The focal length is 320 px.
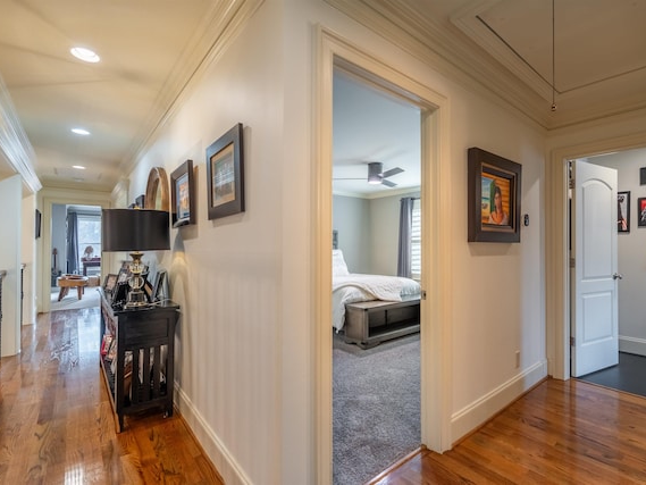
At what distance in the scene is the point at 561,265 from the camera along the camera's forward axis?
290cm

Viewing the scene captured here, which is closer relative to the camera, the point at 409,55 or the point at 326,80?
the point at 326,80

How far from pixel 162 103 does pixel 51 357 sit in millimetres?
3099

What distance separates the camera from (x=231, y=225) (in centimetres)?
168

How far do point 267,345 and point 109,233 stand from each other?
5.16 feet

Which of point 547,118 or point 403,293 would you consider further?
point 403,293

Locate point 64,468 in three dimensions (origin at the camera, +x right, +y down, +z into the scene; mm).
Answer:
(-1430, 1250, 1793)

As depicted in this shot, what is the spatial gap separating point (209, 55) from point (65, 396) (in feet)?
9.42

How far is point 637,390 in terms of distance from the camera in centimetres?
268

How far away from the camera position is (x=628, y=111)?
103 inches

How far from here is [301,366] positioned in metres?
1.30

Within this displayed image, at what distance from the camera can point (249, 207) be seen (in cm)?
150

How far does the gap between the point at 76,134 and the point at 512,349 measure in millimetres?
4868

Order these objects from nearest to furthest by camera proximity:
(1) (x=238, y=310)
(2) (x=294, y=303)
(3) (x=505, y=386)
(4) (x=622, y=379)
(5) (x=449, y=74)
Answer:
(2) (x=294, y=303)
(1) (x=238, y=310)
(5) (x=449, y=74)
(3) (x=505, y=386)
(4) (x=622, y=379)

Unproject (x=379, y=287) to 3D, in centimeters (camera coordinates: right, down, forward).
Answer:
(80, 64, 445)

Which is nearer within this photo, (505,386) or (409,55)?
(409,55)

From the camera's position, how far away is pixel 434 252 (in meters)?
1.94

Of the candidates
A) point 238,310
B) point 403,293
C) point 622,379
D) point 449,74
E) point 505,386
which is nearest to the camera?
point 238,310

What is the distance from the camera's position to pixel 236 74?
1640mm

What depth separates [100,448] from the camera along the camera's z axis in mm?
1973

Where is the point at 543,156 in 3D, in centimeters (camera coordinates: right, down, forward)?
(209, -82, 298)

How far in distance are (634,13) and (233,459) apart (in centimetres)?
321

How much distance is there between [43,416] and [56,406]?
0.16 meters
